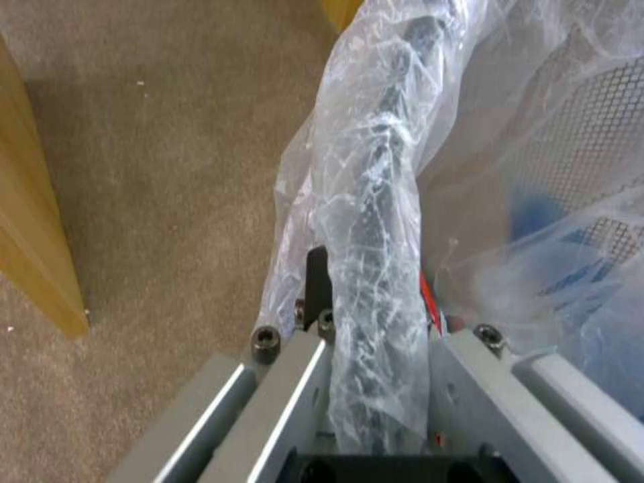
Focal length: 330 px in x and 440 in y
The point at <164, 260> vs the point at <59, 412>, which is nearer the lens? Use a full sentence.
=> Of the point at <164, 260> and the point at <59, 412>, the one in front from the camera's view is the point at <59, 412>.
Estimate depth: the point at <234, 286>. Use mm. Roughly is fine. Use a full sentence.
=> Measured from the camera, the point at <234, 286> is 512 millimetres away.
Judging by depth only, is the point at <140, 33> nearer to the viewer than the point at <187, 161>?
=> No.
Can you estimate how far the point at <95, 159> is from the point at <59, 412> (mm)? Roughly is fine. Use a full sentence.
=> Measured in 3D, the distance from the point at <59, 412> to the point at <95, 159> is 300 millimetres.
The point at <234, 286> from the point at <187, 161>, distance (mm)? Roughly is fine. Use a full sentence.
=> The real-world distance between the point at <234, 286> and the point at <187, 161> is approximately 199 millimetres.
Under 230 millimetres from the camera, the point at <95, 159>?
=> No.
